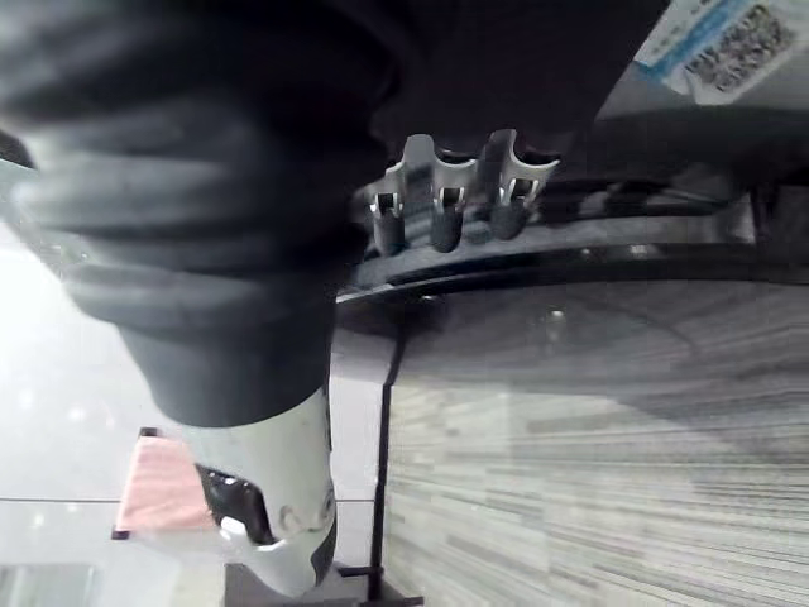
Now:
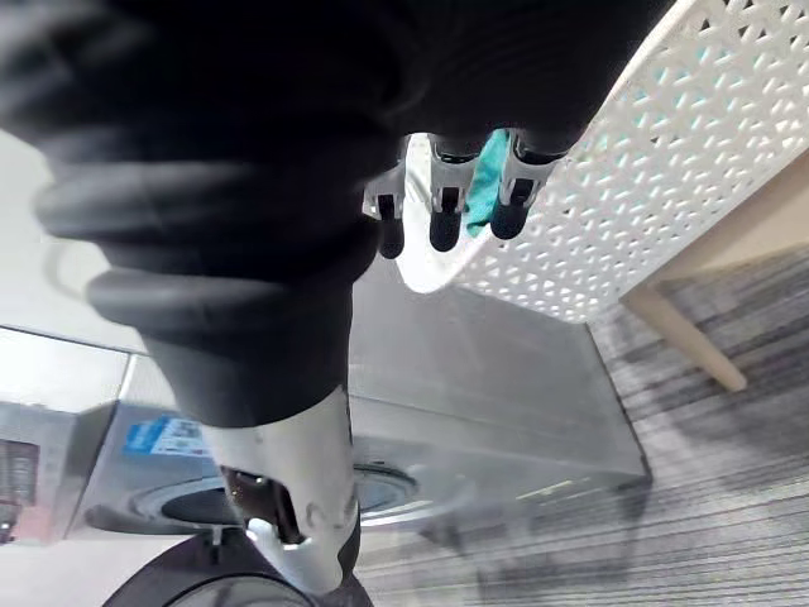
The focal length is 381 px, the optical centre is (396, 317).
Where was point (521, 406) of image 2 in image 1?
out of view
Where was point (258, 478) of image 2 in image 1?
on the gripper
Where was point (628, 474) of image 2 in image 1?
out of view
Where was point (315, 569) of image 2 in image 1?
on the gripper
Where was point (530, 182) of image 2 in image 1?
on the gripper
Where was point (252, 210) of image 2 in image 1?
on the gripper
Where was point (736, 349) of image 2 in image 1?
out of view
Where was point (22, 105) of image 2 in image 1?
on the gripper
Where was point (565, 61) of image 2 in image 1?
on the gripper
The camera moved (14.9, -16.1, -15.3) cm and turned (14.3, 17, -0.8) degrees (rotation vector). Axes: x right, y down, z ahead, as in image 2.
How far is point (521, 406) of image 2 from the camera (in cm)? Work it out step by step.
Same point in image 1: out of view, so can't triangulate
Estimated depth ≈ 42.5 cm
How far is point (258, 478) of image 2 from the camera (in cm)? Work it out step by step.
Same point in image 1: it moves with the camera, so can't triangulate
Estimated depth ≈ 7.1 cm
